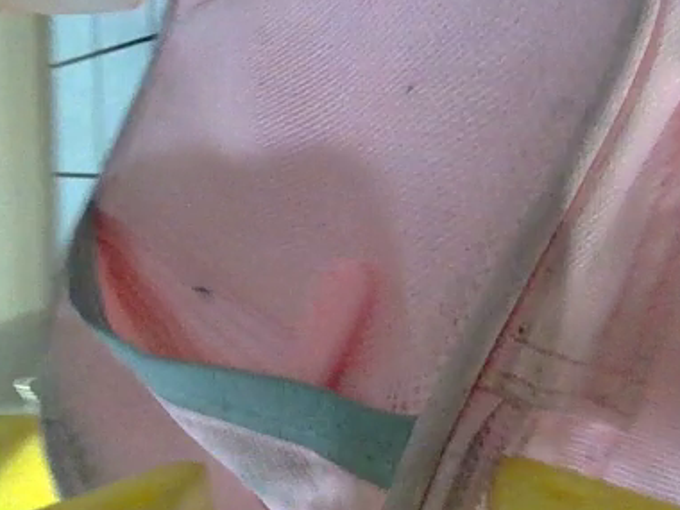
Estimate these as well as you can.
What is the depth value of pixel (42, 195)? A rough figure will do. Tell me briefly.
It's roughly 714 mm from the lens.

Not the pixel distance, the real one: how far is pixel (534, 498) from pixel (95, 67)? A rough figure will do. Tell me briefly.
Around 571 mm.

Can you tell if pixel (2, 111) is closer to the camera than pixel (101, 42)? True or false?
false

Who's farther from the camera here, pixel (534, 498) or pixel (117, 6)? Tell me briefly.
The farther one is pixel (117, 6).

